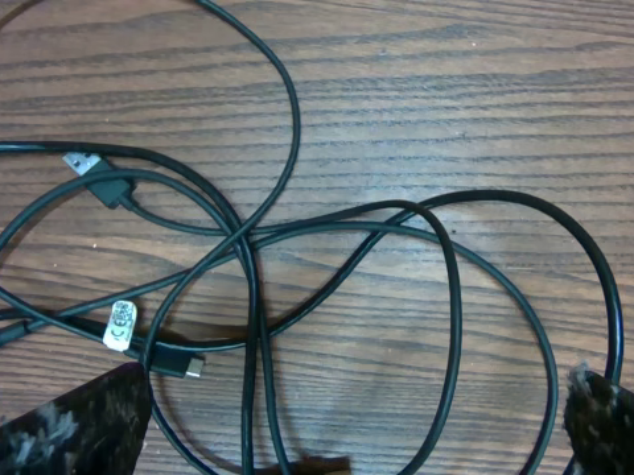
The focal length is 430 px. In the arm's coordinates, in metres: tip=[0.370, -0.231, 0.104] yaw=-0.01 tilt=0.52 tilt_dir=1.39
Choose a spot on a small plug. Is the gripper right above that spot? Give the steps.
Small plug: pixel (171, 359)
Going straight down, the gripper lands at: (339, 321)
Error right in the picture ≈ -0.076 m
Error up in the picture ≈ -0.016 m
Picture right, in the arm's axes = (cos(yaw), sin(yaw)) = (cos(-0.01), sin(-0.01)) = (1.000, -0.010)
Picture up, in the arm's axes = (-sin(yaw), cos(yaw)) = (0.010, 1.000)
Move = error right × picture right + error up × picture up = -0.076 × (1.000, -0.010) + (-0.016) × (0.010, 1.000) = (-0.076, -0.015) m
Goal = tip + move = (0.370, -0.231) + (-0.076, -0.015) = (0.294, -0.246) m
Distance to move = √((-0.076)² + (-0.015)²) = 0.077 m
Lined up (within 0.02 m)? 0.077 ≥ 0.02, so no
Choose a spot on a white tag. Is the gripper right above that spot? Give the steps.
White tag: pixel (120, 323)
Going straight down, the gripper lands at: (339, 321)
Error right in the picture ≈ -0.095 m
Error up in the picture ≈ 0.001 m
Picture right, in the arm's axes = (cos(yaw), sin(yaw)) = (cos(-0.01), sin(-0.01)) = (1.000, -0.010)
Picture up, in the arm's axes = (-sin(yaw), cos(yaw)) = (0.010, 1.000)
Move = error right × picture right + error up × picture up = -0.095 × (1.000, -0.010) + 0.001 × (0.010, 1.000) = (-0.095, 0.002) m
Goal = tip + move = (0.370, -0.231) + (-0.095, 0.002) = (0.275, -0.229) m
Distance to move = √((-0.095)² + 0.002²) = 0.095 m
Lined up (within 0.02 m)? 0.095 ≥ 0.02, so no
